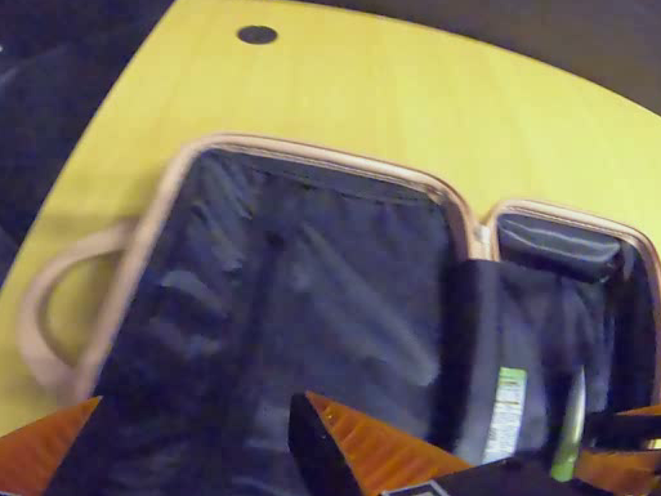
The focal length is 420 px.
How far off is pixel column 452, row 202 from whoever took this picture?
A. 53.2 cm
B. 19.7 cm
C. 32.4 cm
C
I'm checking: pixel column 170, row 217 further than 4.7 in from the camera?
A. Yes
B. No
A
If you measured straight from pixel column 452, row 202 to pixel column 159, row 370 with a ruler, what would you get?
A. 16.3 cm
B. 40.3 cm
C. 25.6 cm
C
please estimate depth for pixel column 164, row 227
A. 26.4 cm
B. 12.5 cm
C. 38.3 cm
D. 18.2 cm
A
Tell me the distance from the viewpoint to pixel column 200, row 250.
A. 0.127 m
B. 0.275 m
B
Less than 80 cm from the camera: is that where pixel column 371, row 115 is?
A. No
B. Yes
B
